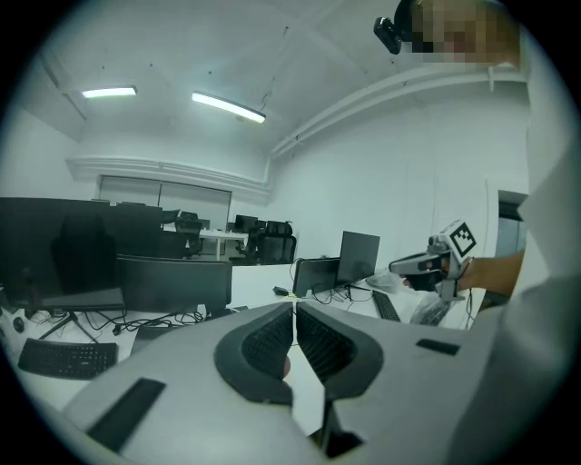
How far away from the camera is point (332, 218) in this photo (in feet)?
6.597

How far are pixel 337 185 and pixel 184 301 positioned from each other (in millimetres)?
2154

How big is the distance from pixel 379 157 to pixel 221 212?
3706 millimetres

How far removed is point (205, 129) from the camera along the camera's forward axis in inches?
99.40

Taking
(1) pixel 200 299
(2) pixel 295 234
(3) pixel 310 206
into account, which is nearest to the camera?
(1) pixel 200 299

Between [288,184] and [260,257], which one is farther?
[288,184]

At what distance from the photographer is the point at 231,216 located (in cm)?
355.8

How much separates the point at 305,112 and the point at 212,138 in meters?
2.278

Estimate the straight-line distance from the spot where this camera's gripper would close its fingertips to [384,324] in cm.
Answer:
6.6

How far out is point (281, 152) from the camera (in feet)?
9.753

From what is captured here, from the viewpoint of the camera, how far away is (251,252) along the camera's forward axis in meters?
2.841

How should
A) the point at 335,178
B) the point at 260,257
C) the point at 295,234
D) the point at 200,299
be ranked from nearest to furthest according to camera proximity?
the point at 200,299, the point at 260,257, the point at 335,178, the point at 295,234

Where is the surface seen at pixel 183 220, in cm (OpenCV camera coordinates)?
(-204.3, -25.2, 216.9)

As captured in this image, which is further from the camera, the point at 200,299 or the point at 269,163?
the point at 269,163

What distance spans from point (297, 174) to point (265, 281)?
2.532 metres

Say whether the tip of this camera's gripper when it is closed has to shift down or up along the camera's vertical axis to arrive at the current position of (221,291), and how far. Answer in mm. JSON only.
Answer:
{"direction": "down", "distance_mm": 215}

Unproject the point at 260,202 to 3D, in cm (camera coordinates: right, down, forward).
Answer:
(-95.4, -93.0, 390.1)

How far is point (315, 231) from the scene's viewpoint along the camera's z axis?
2295mm

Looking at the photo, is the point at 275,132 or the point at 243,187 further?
the point at 243,187

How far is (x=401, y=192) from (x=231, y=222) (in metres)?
3.603

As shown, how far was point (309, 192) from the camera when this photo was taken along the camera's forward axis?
2.498m

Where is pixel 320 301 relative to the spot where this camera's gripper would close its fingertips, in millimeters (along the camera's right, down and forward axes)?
(168, 386, 705)

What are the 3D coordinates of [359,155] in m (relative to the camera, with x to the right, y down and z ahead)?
(0.940, -1.088, 1.643)

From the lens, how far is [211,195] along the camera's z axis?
328.8cm

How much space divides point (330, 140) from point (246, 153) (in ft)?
7.357

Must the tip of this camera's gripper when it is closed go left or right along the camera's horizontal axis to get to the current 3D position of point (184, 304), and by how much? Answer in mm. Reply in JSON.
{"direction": "left", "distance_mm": 485}

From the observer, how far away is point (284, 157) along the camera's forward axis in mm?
3471
